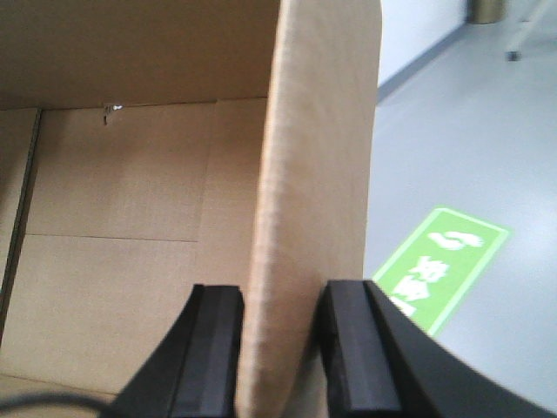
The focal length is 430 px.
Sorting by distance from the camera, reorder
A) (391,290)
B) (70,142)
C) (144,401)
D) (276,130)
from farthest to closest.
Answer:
1. (391,290)
2. (70,142)
3. (276,130)
4. (144,401)

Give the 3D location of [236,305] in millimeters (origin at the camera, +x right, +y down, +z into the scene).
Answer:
(-10, 25, 97)

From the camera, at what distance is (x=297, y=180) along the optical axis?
100 mm

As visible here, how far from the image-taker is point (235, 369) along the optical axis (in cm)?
8.3

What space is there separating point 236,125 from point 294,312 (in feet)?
0.933

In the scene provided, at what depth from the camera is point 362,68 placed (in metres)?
0.176

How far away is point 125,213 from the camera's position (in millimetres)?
381

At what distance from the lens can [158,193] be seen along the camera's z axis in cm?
37.5

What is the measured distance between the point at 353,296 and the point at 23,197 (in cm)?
41.2

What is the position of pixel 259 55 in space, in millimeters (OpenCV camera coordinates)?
(-13, -94, 291)

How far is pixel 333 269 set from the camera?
0.132m

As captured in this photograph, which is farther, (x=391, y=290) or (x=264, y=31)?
(x=391, y=290)

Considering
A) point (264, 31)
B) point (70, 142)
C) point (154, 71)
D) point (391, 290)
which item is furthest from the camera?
point (391, 290)

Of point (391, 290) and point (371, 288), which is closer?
point (371, 288)

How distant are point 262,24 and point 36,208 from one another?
0.964 ft

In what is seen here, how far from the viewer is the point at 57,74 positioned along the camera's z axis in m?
0.352

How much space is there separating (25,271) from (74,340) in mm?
89

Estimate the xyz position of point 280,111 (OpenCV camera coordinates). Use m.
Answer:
(0.000, -0.019, 0.099)

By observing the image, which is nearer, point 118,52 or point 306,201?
point 306,201

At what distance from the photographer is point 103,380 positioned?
0.341 metres

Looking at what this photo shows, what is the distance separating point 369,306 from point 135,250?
30.5 centimetres

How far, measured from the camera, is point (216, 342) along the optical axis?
0.086 metres

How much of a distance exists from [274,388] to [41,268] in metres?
0.373
